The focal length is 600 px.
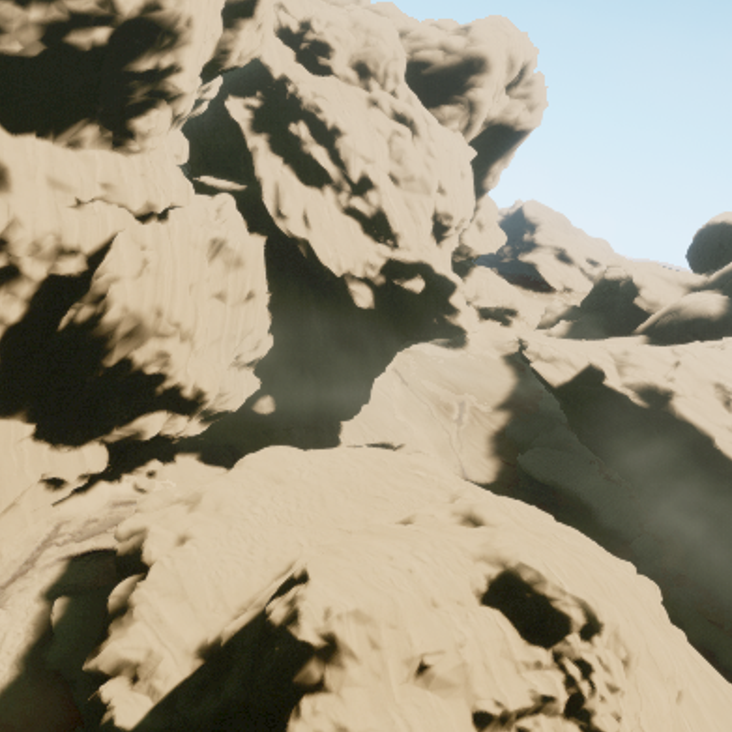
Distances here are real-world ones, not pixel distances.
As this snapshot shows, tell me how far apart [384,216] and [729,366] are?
3463 cm

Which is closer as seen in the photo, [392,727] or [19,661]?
[392,727]

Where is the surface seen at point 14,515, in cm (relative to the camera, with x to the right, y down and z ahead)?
(-1894, 780, 3522)

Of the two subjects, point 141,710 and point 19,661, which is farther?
point 19,661

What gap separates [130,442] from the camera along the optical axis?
39.9 m

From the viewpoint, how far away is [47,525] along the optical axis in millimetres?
36065

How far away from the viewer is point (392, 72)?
62.6m

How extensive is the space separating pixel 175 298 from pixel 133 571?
1564 centimetres

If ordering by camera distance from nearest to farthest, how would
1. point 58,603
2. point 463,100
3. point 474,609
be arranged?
point 474,609 → point 58,603 → point 463,100

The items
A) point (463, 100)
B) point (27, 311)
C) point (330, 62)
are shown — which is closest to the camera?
point (27, 311)

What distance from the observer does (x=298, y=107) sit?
186 ft

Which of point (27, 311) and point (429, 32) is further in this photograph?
point (429, 32)

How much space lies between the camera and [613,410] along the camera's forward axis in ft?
176

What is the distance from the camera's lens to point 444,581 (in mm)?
21063

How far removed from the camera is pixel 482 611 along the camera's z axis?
20924mm

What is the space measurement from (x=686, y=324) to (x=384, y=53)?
49185mm

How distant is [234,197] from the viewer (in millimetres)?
52699

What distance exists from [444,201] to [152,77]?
33.2 meters

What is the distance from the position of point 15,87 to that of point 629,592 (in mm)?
41120

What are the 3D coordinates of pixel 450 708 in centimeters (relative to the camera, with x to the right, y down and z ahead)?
(256, 987, 1883)

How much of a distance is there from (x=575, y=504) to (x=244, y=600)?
43.9m

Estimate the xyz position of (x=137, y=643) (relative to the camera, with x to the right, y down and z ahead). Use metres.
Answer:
(-8.01, 9.63, 23.36)

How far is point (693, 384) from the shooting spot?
50409 mm
